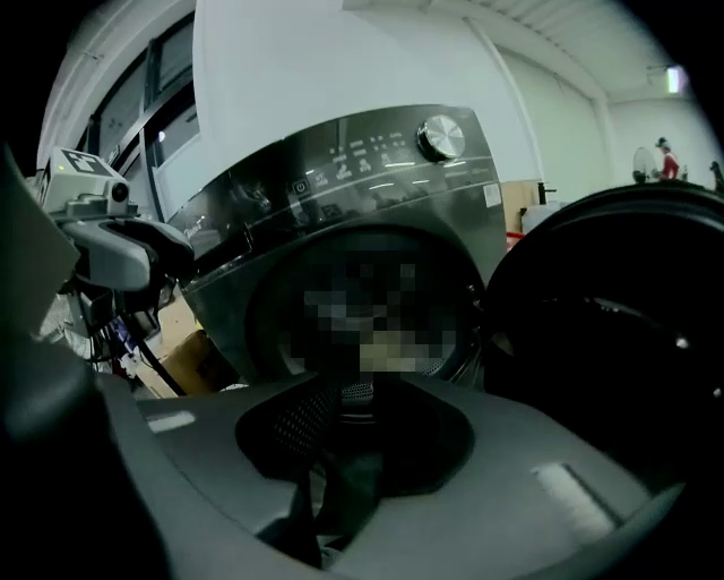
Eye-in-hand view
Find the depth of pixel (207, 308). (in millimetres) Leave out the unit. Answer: 240
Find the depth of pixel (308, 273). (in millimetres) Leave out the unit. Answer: 230
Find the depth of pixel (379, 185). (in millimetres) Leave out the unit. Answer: 188
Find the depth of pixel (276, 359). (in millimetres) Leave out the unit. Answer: 291
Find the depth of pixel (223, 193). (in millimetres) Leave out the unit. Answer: 175
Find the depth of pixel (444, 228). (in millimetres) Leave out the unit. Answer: 216
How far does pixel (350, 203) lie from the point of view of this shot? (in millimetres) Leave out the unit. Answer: 194
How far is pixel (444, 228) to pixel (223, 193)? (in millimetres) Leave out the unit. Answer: 304
